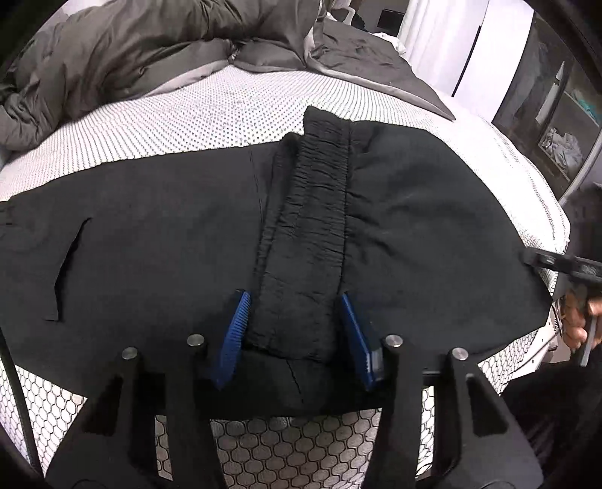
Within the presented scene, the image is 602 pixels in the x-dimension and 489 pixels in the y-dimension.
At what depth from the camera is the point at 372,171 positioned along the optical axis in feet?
0.607

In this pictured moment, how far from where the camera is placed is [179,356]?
0.212 feet

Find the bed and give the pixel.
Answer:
(263, 444)

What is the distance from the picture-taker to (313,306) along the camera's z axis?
124mm

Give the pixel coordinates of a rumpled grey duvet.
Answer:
[151,49]

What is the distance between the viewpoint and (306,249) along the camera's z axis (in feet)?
0.465

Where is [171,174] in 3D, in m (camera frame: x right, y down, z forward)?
(-0.116, -0.063, 0.190)

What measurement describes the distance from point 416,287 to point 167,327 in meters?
0.161

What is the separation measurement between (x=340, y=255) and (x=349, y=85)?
24.11 inches

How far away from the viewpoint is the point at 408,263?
0.151 meters

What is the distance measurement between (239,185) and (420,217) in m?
0.152

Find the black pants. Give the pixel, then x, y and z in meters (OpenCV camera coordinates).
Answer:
[151,233], at (-0.112, -0.006, 0.156)

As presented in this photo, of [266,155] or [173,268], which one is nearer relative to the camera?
[173,268]

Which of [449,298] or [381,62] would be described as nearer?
[449,298]

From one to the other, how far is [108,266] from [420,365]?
0.197m

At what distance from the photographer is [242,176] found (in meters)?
0.193

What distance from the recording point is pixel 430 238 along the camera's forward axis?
16.6 cm

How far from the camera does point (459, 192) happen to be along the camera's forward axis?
0.180 metres

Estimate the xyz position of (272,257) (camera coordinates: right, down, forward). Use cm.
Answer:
(-1.4, 1.0, 13.7)

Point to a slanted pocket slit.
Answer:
(61,271)

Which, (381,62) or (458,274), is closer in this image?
(458,274)
